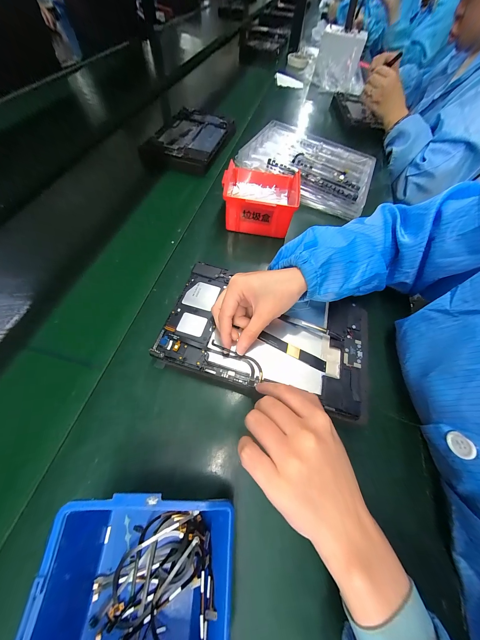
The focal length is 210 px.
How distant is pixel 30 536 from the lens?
0.186 m

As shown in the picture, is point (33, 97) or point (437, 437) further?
point (33, 97)

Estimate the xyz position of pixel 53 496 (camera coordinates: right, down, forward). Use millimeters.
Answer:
(-177, 167, 199)

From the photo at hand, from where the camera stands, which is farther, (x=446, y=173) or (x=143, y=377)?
(x=446, y=173)

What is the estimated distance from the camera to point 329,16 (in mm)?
1352

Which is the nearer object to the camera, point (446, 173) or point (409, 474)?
point (409, 474)

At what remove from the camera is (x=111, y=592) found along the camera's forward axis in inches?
6.77

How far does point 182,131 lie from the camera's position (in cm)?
50.9

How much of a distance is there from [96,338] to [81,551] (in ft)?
0.698

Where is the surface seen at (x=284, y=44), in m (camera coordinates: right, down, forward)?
(0.199, -1.224, 0.932)

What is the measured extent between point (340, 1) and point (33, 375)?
2537 mm

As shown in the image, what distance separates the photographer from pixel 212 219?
1.291 feet

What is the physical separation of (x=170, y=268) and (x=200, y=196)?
0.211m

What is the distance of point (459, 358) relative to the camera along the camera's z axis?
7.77 inches

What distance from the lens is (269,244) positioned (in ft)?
1.273

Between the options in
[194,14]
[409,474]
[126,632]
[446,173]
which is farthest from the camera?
[194,14]

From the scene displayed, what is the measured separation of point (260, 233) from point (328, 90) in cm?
79.4

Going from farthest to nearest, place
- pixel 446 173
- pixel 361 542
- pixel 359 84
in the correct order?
pixel 359 84 → pixel 446 173 → pixel 361 542

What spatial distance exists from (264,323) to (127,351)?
0.582 feet

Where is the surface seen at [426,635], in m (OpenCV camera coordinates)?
(0.107, 0.181, 0.121)

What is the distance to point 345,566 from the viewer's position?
0.131 metres

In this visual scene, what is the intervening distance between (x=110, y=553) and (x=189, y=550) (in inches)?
2.79

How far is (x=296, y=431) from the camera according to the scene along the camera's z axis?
15.7 cm
